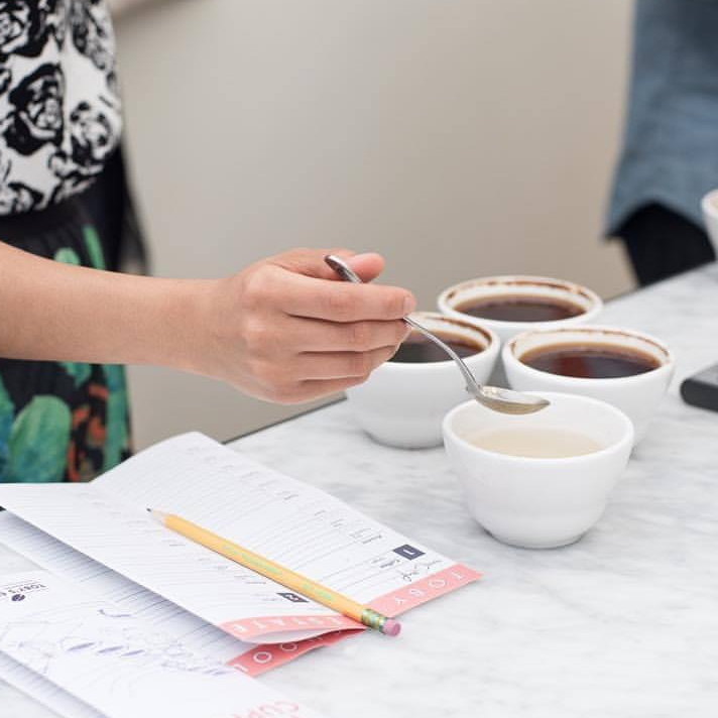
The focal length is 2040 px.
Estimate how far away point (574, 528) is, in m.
1.041
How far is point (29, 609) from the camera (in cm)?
98.7
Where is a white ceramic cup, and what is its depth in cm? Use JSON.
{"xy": [539, 482], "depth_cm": 102.2}
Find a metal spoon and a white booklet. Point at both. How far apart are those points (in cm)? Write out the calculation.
Metal spoon: at (474, 387), depth: about 111.9 cm
White booklet: at (244, 523), depth: about 106.9 cm
Gap across the image: about 14.4 cm
Depth gap = 111.9 - 106.9 = 5.0 cm
Total distance = sqrt(gap across the image^2 + depth gap^2) = sqrt(14.4^2 + 5.0^2) = 15.2 cm
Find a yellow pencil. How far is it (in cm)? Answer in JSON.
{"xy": [277, 573], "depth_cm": 101.6}
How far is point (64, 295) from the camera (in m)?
1.075
